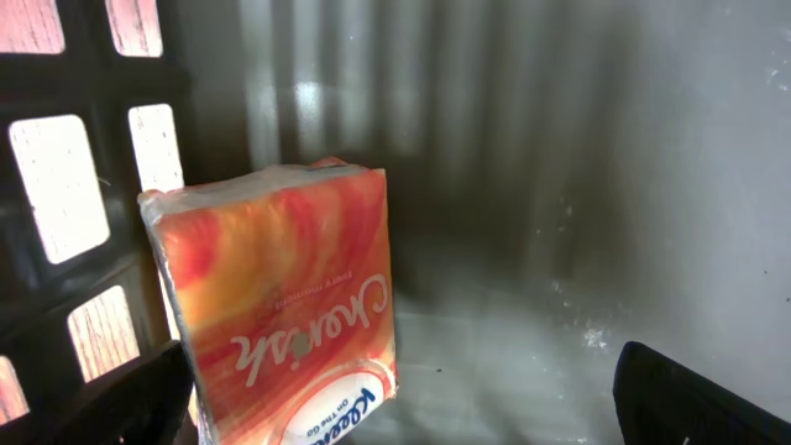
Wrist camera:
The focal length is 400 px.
Measured from the fingertips in the gripper frame, the packet lies three centimetres left, three centimetres up and zero centimetres forward.
